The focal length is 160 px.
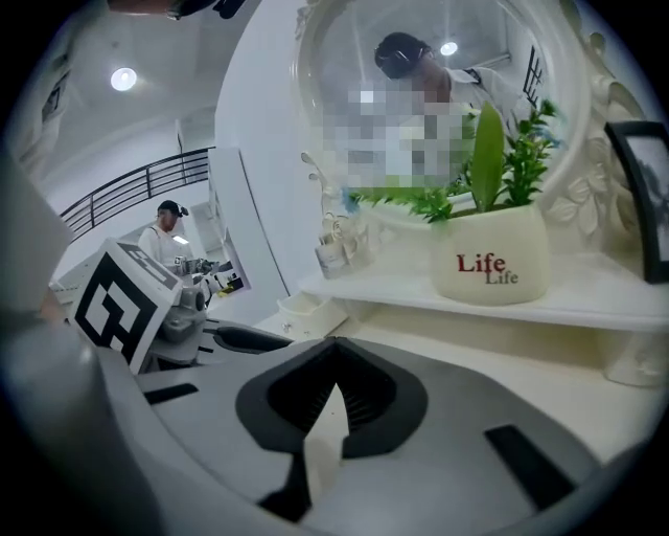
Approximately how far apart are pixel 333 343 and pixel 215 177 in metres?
1.497

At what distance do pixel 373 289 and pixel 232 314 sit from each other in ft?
4.126

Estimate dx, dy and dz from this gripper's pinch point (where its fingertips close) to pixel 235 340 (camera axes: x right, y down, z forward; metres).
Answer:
(-0.101, 0.030, 0.035)

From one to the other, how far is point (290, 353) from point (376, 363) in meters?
0.048

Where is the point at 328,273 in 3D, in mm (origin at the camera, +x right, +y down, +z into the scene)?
(-18, 23, 346)

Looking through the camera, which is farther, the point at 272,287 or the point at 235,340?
the point at 272,287

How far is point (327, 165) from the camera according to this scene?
334 millimetres

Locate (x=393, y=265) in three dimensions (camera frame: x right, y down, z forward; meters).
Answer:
(0.115, 0.005, 0.308)

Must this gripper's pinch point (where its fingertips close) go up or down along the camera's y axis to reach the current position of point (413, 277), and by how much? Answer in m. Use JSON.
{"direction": "up", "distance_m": 0.031}

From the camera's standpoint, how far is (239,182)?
1101mm

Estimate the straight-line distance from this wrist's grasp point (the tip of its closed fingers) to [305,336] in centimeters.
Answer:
19.0

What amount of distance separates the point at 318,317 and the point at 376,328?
0.111 m

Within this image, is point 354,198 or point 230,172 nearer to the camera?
point 354,198

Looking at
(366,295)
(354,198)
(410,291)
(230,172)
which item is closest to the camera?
(354,198)

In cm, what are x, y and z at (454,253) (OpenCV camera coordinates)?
(10.3, -0.8, 12.0)

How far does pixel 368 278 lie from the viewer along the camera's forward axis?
0.279 metres

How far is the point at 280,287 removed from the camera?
51.21 inches

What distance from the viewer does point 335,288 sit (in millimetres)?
291

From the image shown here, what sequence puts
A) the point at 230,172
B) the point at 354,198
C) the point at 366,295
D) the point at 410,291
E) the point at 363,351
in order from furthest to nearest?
the point at 230,172 → the point at 366,295 → the point at 410,291 → the point at 354,198 → the point at 363,351

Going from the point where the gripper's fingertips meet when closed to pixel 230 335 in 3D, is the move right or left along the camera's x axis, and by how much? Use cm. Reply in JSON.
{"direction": "left", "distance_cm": 10.3}

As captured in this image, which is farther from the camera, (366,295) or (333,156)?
(333,156)

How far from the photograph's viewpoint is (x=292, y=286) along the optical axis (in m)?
1.206

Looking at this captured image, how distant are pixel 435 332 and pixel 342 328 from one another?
17.6 cm

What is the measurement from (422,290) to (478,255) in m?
0.084

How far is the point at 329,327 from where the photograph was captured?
0.966 feet

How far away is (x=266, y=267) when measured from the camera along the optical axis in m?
1.228

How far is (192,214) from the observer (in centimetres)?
262.2
